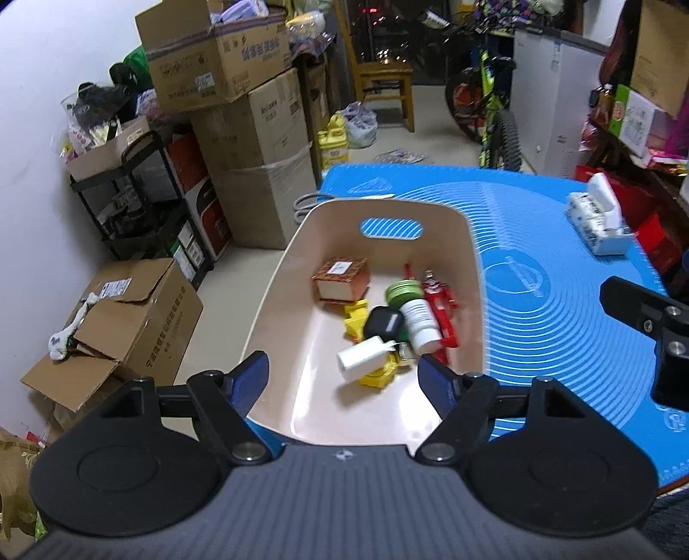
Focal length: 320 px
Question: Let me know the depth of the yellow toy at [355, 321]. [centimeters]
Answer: It's 38.5 cm away.

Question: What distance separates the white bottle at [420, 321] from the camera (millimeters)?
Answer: The white bottle at [420, 321] sits about 358 mm away.

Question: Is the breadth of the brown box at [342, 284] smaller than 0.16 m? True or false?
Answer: True.

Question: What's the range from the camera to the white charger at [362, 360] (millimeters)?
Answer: About 307 mm from the camera.

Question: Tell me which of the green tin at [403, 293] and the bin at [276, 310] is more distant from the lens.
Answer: The green tin is more distant.

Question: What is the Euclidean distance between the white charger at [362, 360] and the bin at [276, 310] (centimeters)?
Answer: I get 10.0 cm.

